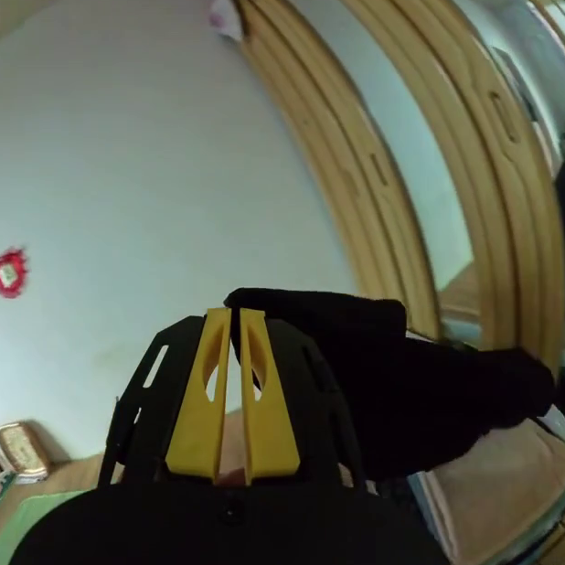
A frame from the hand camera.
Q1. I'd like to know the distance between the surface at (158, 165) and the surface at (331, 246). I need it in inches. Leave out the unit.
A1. 34.8

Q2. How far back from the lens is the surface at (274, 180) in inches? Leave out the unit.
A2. 45.9

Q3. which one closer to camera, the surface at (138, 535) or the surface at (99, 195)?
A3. surface at (138, 535)

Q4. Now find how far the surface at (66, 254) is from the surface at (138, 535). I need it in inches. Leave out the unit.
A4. 52.5

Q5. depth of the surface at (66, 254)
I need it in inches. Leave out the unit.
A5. 36.5

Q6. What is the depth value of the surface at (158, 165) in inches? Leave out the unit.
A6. 40.0

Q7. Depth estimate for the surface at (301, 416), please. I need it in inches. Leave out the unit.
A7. 2.7

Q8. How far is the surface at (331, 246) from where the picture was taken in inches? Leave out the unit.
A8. 49.8

